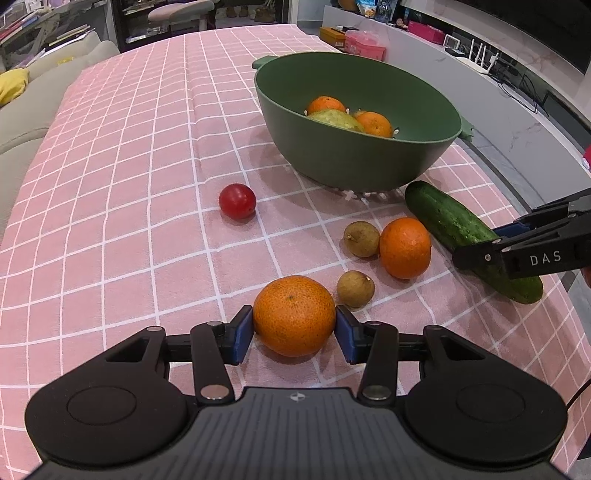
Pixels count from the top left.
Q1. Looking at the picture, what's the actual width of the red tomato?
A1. approx. 30 millimeters

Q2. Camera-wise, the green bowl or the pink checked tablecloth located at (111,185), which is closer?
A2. the green bowl

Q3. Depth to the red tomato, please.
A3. approx. 204 millimeters

